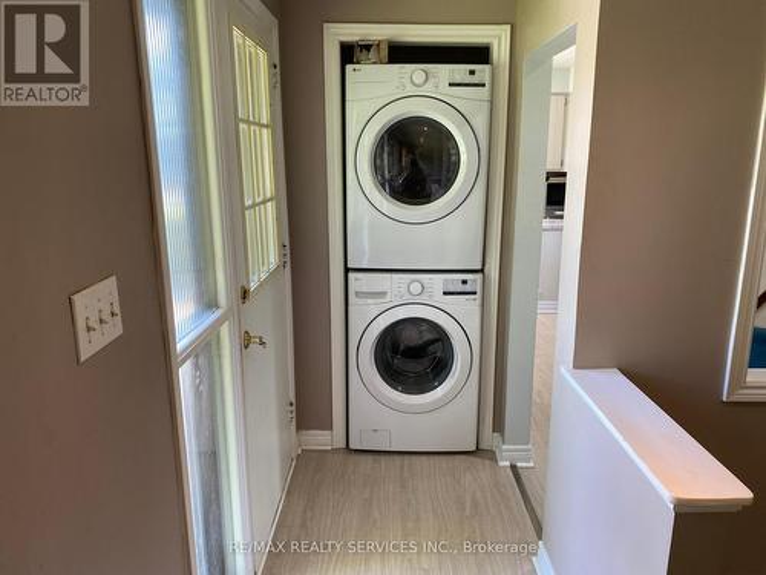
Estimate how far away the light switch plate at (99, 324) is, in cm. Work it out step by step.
Opposite edges: (114, 276), (79, 363)
Real size ≈ 15.1 cm
Apparent size = √((114 - 79)² + (363 - 276)²) = 94 px
Focal length ≈ 570 px
Depth = focal length × real size / apparent size = 570 × 15.1 / 94 = 91.6 cm
